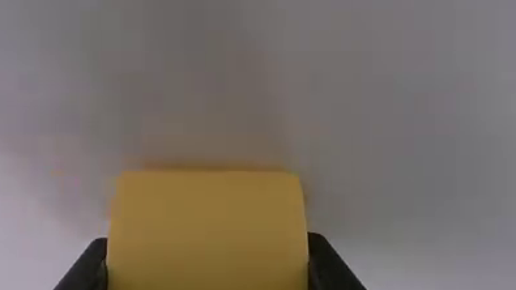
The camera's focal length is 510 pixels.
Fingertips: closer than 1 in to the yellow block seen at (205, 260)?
Yep.

